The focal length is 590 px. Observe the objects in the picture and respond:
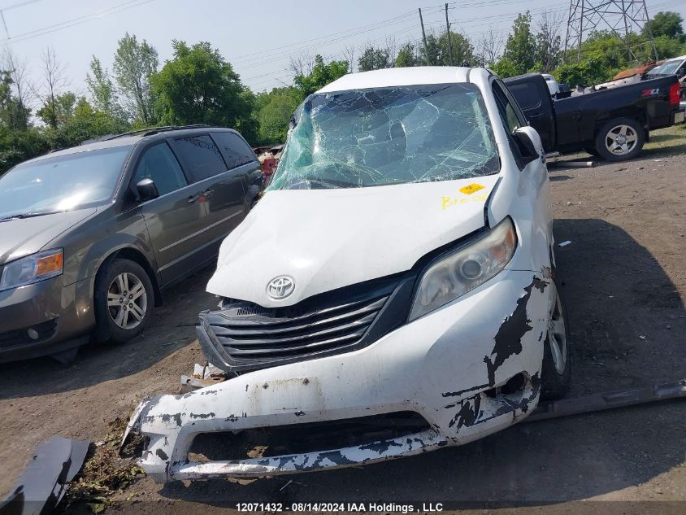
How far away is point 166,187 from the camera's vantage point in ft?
20.4

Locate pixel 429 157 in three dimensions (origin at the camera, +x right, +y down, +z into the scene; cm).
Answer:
(53, -61, 362)

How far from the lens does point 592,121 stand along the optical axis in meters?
11.1

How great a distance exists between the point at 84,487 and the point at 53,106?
39.0 metres

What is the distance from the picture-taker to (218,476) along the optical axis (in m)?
2.63

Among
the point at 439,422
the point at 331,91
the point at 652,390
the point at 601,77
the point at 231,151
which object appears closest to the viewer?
the point at 439,422

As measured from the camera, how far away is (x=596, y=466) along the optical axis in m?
2.68

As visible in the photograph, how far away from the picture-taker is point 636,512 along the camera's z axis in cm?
236

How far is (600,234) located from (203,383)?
16.4ft

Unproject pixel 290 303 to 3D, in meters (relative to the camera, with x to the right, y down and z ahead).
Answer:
(-0.24, 0.21, 2.68)

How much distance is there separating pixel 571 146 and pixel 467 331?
32.9ft

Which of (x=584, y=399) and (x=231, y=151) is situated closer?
(x=584, y=399)

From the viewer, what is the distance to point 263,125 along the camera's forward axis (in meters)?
42.9

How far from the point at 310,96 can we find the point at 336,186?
4.19 ft

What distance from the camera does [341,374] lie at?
2.47 meters

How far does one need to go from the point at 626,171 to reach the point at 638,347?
281 inches

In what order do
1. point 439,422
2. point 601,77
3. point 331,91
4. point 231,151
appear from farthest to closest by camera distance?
point 601,77 > point 231,151 > point 331,91 > point 439,422

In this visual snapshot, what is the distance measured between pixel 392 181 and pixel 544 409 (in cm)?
152

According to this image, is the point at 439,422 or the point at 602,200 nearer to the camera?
the point at 439,422

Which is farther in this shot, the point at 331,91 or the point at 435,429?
the point at 331,91

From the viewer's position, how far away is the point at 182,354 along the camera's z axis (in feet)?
15.6

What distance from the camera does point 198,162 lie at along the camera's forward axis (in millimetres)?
6872

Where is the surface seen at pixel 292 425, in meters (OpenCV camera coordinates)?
(-0.22, 0.73, 2.57)
